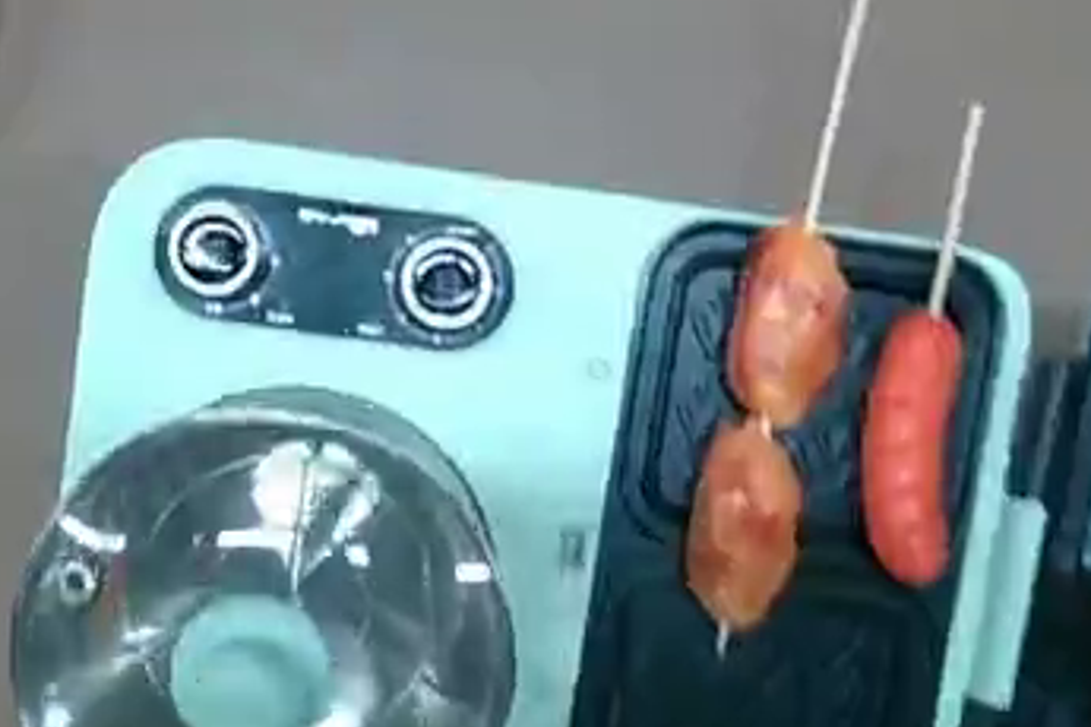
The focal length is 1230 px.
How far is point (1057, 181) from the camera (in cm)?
50.6
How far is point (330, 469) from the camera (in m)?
0.379
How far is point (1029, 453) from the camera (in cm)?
45.4
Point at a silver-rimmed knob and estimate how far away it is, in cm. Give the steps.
Pixel: (213, 238)
Endpoints: (166, 249), (264, 249)
Size in the image = 264 - 166 = 98 px
Real size ≈ 3.6 cm
Distance = focal length × real size / size in the image = 1230 × 3.6 / 98 = 45.2 cm
